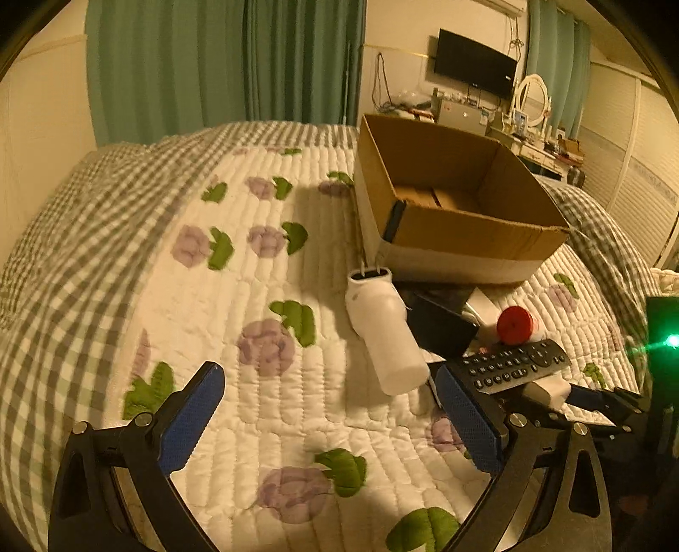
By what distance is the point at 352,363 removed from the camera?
18.0 cm

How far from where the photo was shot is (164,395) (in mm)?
120

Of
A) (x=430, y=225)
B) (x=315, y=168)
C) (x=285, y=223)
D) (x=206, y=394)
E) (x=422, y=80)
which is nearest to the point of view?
(x=206, y=394)

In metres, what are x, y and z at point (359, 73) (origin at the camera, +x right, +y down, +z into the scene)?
(0.236, -1.712, 1.518)

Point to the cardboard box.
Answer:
[449, 204]

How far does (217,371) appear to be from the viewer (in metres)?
0.097

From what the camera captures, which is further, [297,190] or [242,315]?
[297,190]

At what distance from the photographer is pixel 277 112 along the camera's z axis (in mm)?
1790

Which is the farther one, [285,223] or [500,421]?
[285,223]

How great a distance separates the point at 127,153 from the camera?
432mm

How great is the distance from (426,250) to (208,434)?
0.696ft

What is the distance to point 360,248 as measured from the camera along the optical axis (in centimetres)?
27.7

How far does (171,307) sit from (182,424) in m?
0.113

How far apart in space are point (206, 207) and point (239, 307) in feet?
0.394

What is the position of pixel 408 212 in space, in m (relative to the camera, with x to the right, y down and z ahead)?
(0.055, -0.054, 0.170)

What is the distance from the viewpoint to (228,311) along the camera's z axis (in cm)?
19.3

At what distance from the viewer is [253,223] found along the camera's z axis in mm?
267

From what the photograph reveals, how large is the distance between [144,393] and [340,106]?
229.8 cm
